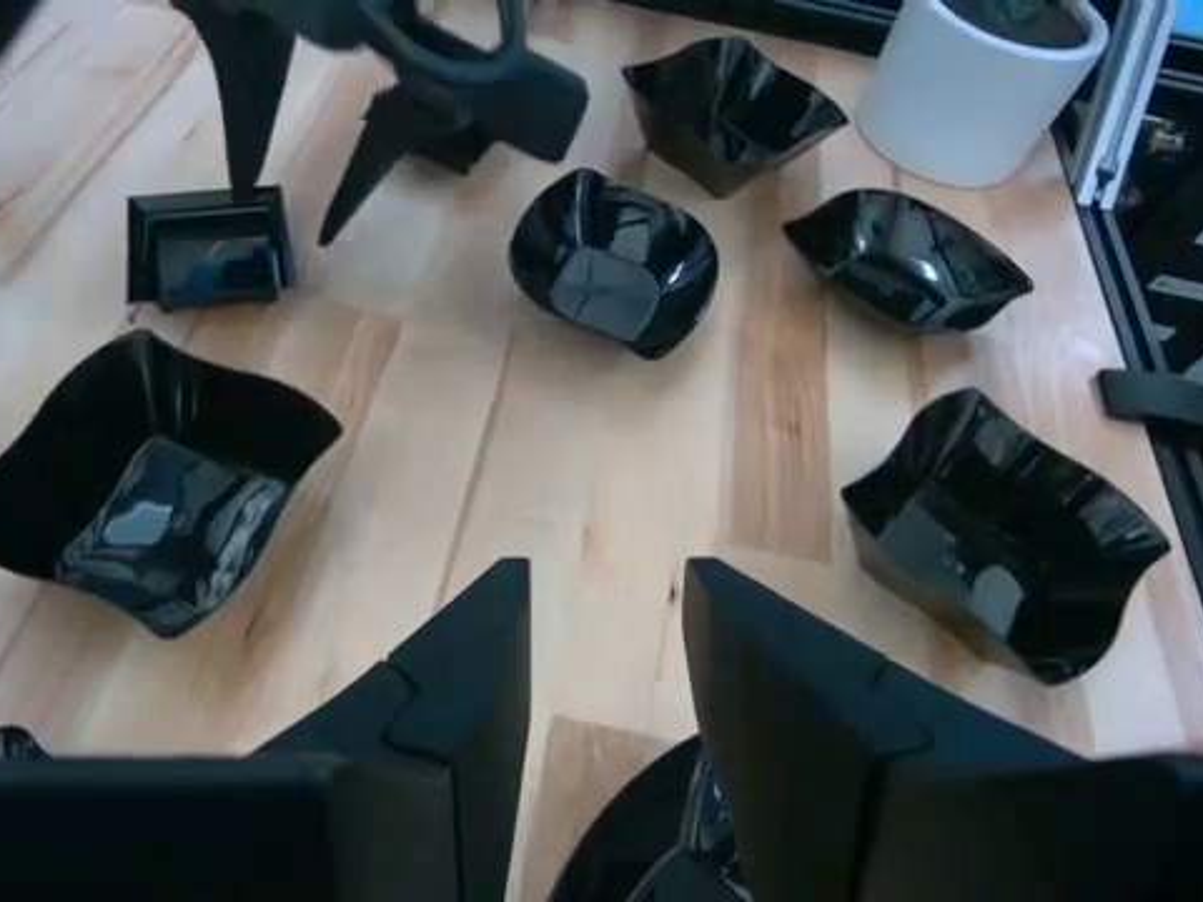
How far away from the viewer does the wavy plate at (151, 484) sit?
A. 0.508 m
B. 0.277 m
B
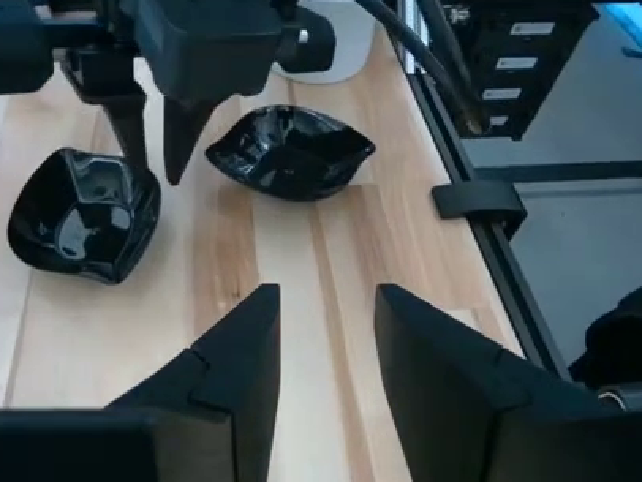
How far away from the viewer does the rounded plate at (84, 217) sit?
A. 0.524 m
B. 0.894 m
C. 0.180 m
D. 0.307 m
D
